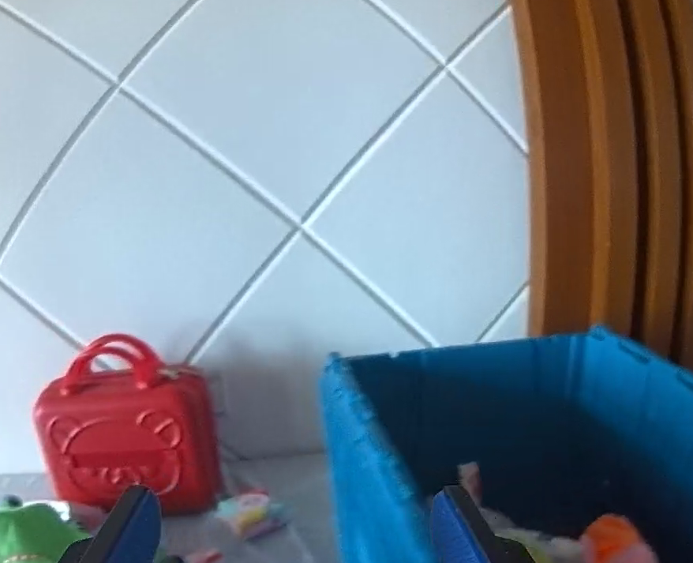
Query: Please report the distance between the lens and the blue crate at pixel 620,409. Answer in centimeters. Number only.
Result: 55.1
Query: Please report the distance between the lens and the surface at 225,380. Answer in centimeters. Number only.
Result: 85.9
Query: Please report the distance between the lens and the surface at 184,412. Answer in centimeters. Number only.
Result: 65.6
Query: Please report the distance between the lens and the surface at 207,199. Answer in centimeters. Number only.
Result: 80.2
Query: Please report the distance between the lens and the surface at 590,121. Answer in centimeters. Number only.
Result: 79.8
